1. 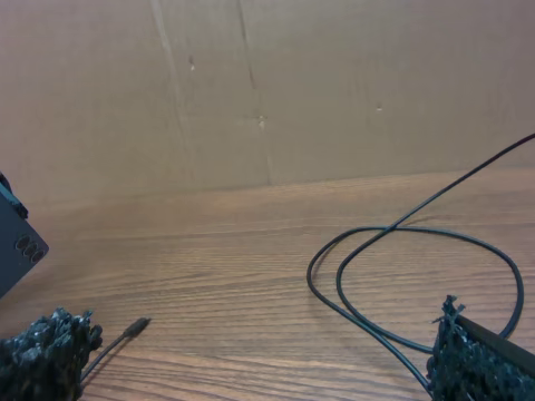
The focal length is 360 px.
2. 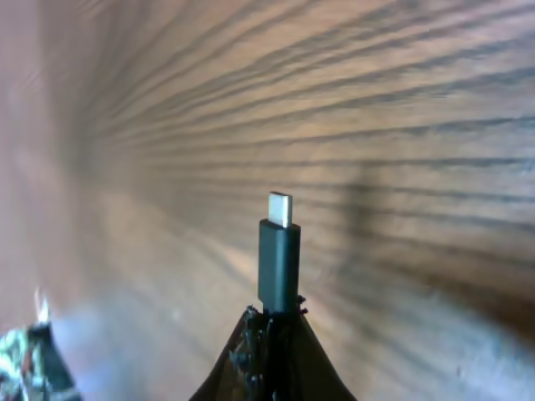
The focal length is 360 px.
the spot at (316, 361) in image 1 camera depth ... 30 centimeters.
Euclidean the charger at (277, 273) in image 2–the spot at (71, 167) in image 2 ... 34 centimeters.
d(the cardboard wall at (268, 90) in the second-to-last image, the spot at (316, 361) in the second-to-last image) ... 43 centimeters.
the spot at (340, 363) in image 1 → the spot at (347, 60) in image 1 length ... 43 centimeters.
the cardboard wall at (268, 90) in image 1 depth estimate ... 59 centimeters.
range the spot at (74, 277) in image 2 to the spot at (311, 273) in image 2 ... 42 centimeters.
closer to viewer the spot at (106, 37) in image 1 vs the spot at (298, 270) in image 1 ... The spot at (298, 270) in image 1.
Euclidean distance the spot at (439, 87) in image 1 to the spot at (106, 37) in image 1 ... 55 centimeters.
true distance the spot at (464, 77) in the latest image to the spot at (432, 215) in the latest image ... 3 centimeters.
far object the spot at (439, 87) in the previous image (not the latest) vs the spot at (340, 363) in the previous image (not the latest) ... The spot at (439, 87) in the previous image (not the latest).
